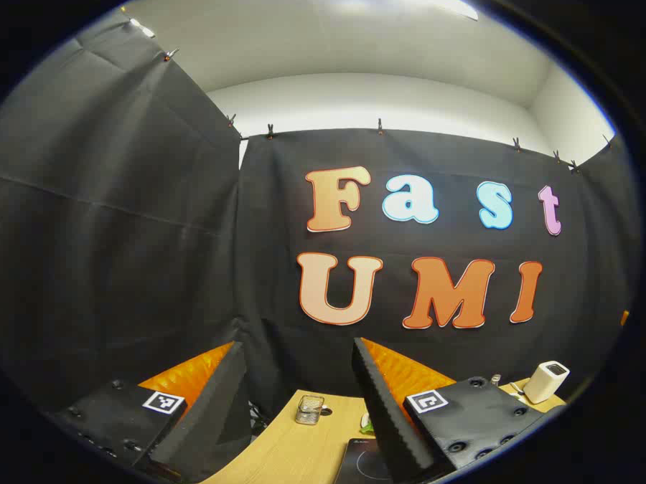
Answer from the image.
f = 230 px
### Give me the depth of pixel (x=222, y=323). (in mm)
I'd say 790 mm.

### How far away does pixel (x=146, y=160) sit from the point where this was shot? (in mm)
About 467 mm from the camera.

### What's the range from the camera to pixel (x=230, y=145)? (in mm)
970 mm.

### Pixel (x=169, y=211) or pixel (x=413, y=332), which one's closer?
Pixel (x=169, y=211) sits closer.

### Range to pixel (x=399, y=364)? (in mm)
104 mm, roughly.

